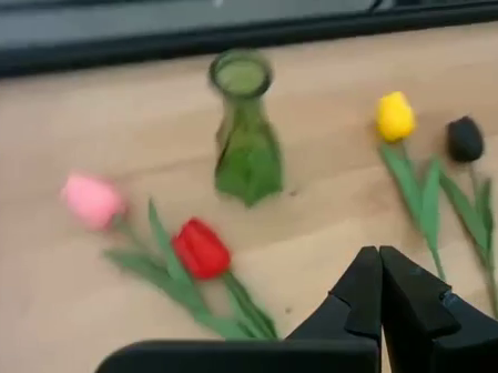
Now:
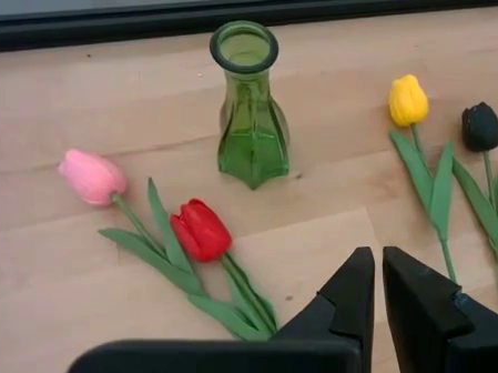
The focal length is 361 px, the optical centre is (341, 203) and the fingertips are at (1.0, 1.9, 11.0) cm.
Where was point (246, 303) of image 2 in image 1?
[247, 317]
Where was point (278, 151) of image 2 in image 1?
[273, 170]
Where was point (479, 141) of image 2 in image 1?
[464, 152]
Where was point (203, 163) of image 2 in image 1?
[201, 183]
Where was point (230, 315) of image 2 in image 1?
[232, 329]
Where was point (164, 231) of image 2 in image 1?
[165, 250]
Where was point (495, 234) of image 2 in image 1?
[482, 241]
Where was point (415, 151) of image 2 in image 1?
[404, 164]
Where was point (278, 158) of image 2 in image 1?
[273, 176]
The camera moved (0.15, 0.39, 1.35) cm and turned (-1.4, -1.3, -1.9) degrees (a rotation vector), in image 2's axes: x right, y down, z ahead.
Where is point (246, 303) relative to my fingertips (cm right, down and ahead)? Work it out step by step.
In image 1: (247, 317)
Lens distortion: small
With the camera's turn undone = (247, 317) rotated by (1.4, 1.3, 1.9) degrees = (253, 304)
Parallax in x = 253 - 246 = 7 px, too small to triangulate
Depth: about 26.1 cm
Right of the camera = (x - centre x) * depth / focal length = (246 - 341) * 26.1 / 361 = -6.9 cm
Down from the camera = (y - centre y) * depth / focal length = (303 - 203) * 26.1 / 361 = 7.2 cm
Offset = (right, down, depth) - fingertips = (-6.9, 7.2, 26.1) - (1.0, 1.9, 11.0) = (-7.9, 5.3, 15.1) cm
Between the fingers? no
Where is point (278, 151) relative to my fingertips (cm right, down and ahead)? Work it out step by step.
In image 1: (273, 170)
Lens distortion: small
With the camera's turn undone = (273, 170) rotated by (1.4, 1.3, 1.9) degrees = (283, 159)
Parallax in y = 159 - 151 = 8 px, too small to triangulate
Depth: about 27.3 cm
Right of the camera = (x - centre x) * depth / focal length = (278 - 341) * 27.3 / 361 = -4.8 cm
Down from the camera = (y - centre y) * depth / focal length = (151 - 203) * 27.3 / 361 = -3.9 cm
Offset = (right, down, depth) - fingertips = (-4.8, -3.9, 27.3) - (1.0, 1.9, 11.0) = (-5.8, -5.8, 16.3) cm
Between the fingers? no
